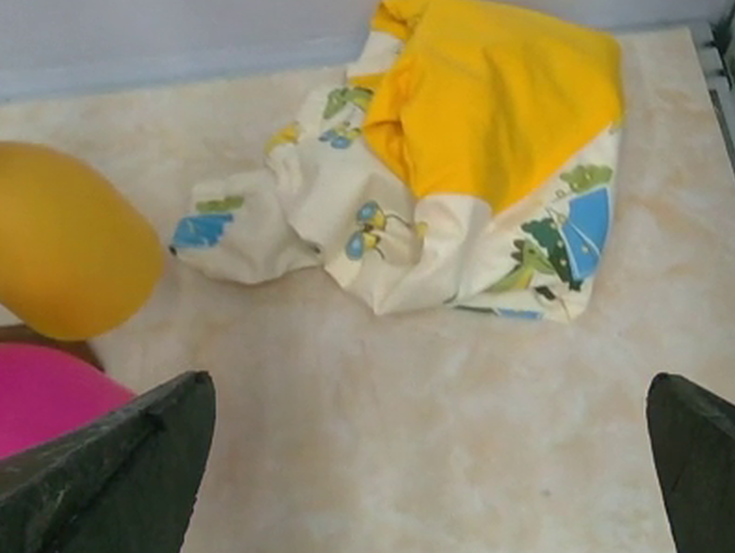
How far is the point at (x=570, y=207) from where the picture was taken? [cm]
about 45.6 centimetres
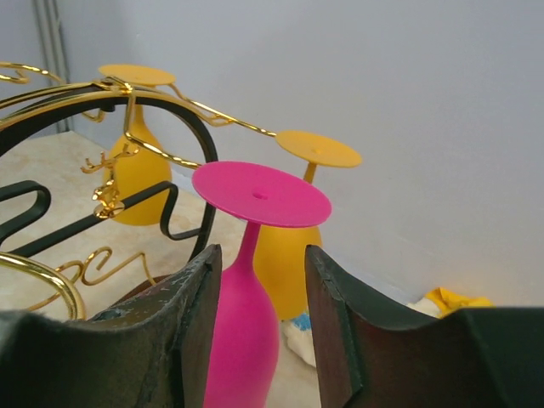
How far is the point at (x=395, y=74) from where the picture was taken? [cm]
about 41.7 centimetres
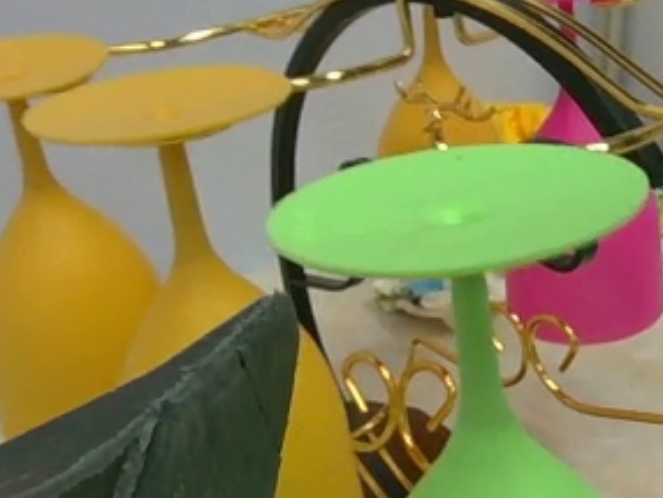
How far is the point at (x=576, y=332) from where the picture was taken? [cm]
about 43.2 centimetres
